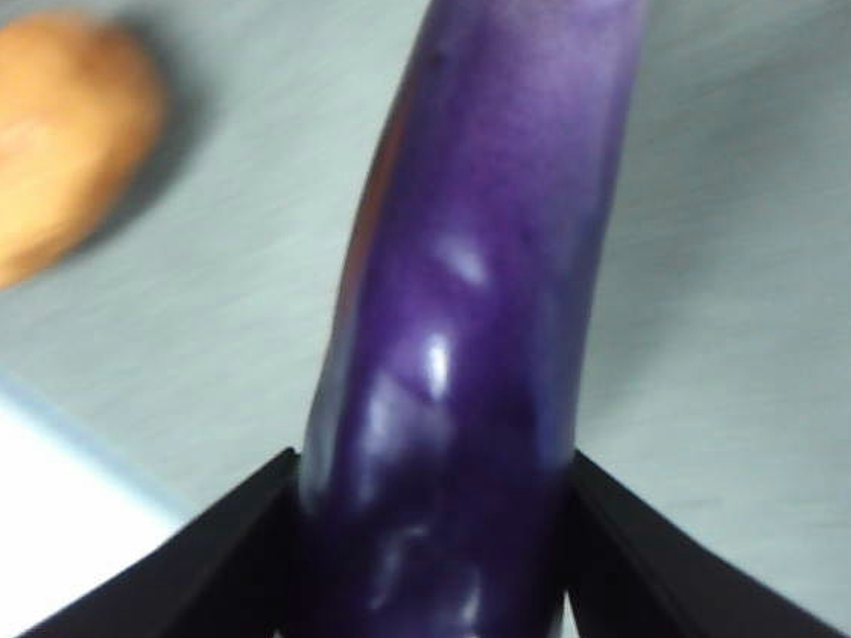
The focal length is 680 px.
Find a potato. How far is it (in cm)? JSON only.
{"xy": [31, 146], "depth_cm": 19.8}
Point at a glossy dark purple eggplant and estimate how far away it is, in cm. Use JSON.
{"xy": [456, 337], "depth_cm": 8.2}
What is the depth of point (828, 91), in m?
0.266
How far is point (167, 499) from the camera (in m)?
0.267
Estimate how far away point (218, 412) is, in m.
0.262
